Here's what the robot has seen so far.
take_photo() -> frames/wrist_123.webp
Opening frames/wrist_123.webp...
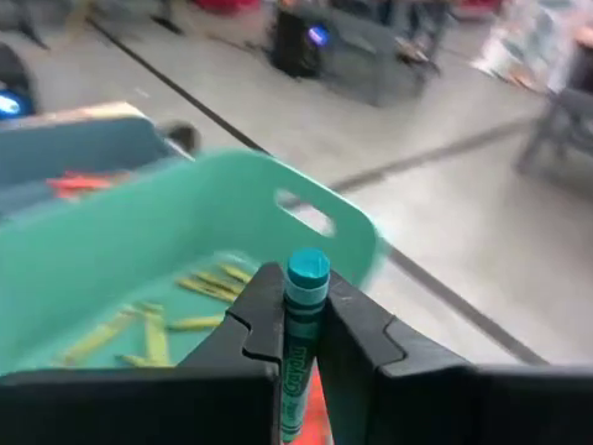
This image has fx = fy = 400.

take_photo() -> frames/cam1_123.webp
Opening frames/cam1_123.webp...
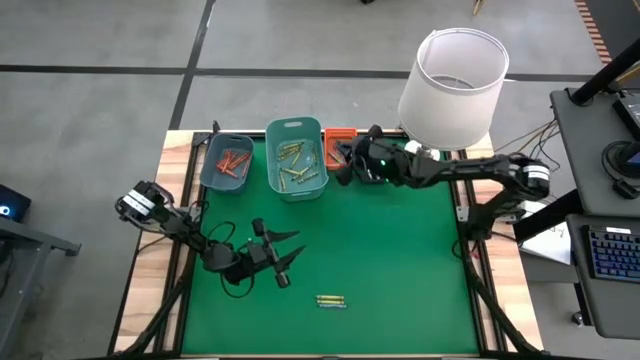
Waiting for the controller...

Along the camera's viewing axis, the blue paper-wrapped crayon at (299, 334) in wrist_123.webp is 9cm out.
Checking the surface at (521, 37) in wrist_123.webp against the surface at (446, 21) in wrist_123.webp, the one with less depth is the surface at (446, 21) in wrist_123.webp.
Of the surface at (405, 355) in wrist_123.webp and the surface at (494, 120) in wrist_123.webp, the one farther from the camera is the surface at (494, 120) in wrist_123.webp.
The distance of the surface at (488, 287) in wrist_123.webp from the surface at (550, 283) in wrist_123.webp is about 31cm.
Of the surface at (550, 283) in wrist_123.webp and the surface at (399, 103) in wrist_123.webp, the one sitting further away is the surface at (399, 103) in wrist_123.webp.
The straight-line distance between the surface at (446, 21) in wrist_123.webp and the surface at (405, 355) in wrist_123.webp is 370cm.
